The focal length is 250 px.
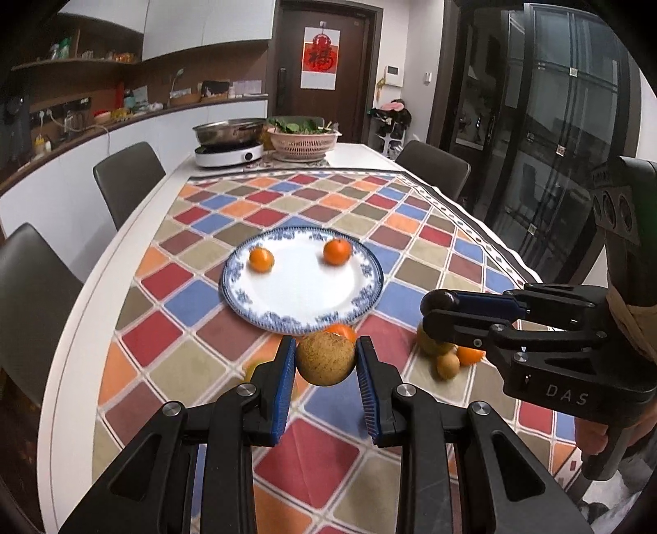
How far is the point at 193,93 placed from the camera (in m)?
1.449

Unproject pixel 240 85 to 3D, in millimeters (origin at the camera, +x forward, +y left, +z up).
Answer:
(1529, 697, 1589)

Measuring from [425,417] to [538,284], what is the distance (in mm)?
163

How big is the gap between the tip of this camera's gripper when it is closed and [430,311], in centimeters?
6.8

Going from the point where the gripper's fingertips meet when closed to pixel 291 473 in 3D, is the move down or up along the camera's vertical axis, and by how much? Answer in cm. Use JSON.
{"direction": "down", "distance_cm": 12.5}

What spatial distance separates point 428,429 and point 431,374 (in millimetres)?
211

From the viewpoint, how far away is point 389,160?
947mm

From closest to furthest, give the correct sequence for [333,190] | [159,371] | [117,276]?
[159,371], [117,276], [333,190]

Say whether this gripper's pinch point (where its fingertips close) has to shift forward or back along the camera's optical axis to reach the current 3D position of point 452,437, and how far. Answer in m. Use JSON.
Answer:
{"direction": "back", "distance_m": 0.071}

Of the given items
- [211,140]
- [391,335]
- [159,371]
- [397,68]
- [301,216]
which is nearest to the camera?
[159,371]

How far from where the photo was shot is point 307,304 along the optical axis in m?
0.306

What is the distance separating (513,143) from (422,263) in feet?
4.521

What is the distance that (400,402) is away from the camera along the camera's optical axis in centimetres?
7.4

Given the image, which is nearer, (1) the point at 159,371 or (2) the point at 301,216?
(1) the point at 159,371

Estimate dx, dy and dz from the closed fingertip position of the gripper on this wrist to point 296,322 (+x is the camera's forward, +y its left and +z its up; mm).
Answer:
(143, 32, -12)

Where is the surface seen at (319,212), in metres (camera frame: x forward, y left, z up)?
(0.501, 0.013, 0.135)

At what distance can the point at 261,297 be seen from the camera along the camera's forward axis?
1.002 feet

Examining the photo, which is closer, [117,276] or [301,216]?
[117,276]

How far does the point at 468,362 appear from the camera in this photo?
0.241 m

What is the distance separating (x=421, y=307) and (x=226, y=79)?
229.0 cm

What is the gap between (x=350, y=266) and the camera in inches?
14.45

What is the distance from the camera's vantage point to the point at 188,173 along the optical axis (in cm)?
70.0

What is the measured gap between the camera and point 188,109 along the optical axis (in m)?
1.358

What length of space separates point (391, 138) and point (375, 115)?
0.266m

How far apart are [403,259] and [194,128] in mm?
794

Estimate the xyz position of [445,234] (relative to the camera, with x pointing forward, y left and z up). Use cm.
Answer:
(48.5, -25.2, 9.4)

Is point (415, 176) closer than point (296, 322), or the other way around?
point (296, 322)
